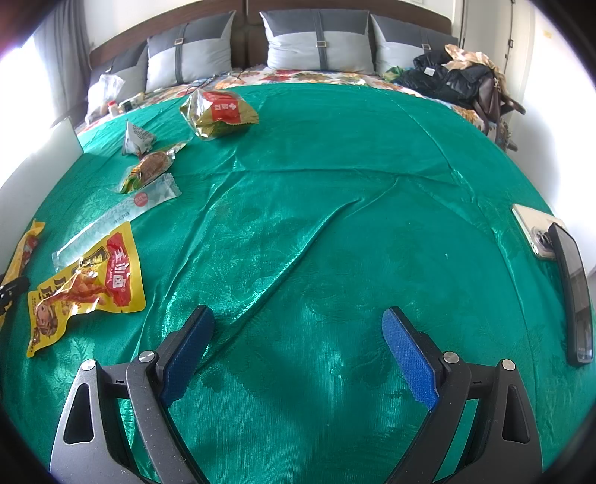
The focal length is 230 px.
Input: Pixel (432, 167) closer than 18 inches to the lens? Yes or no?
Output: Yes
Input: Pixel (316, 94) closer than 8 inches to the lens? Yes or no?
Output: No
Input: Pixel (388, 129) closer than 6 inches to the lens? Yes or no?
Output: No
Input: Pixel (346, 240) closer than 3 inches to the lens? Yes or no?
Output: No
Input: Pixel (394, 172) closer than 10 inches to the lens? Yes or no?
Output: Yes
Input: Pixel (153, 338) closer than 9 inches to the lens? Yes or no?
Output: Yes
